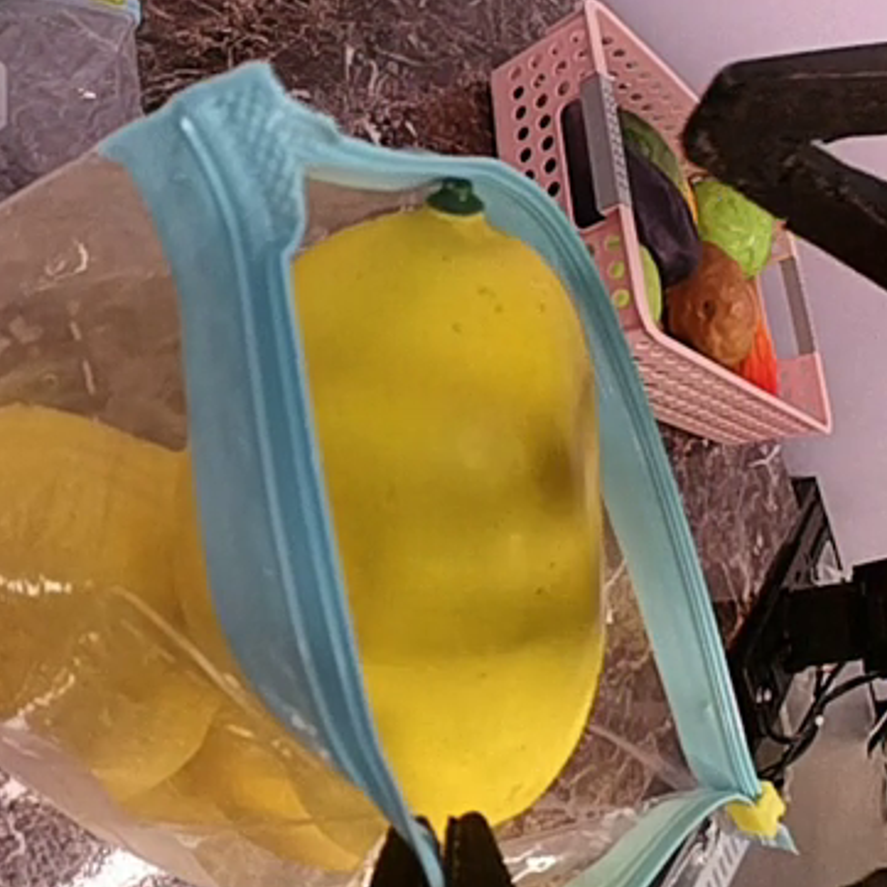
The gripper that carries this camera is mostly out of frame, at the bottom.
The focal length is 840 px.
Question: How far is the fingertip position from the pink basket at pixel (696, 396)?
A: 1.335 m B: 0.758 m C: 0.430 m D: 2.353 m
Answer: C

